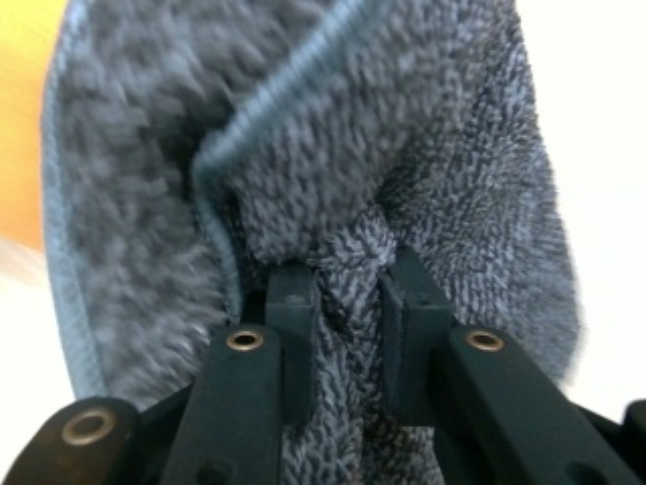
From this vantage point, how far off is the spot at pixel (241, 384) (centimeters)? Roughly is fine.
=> approx. 6 cm
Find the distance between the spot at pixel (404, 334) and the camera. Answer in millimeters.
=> approx. 74 mm
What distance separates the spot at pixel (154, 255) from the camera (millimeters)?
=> approx. 83 mm
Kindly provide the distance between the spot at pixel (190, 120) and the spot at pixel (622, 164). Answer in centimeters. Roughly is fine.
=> approx. 16 cm
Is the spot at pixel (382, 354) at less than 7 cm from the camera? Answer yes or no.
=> no
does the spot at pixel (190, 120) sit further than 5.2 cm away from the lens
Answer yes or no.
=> yes
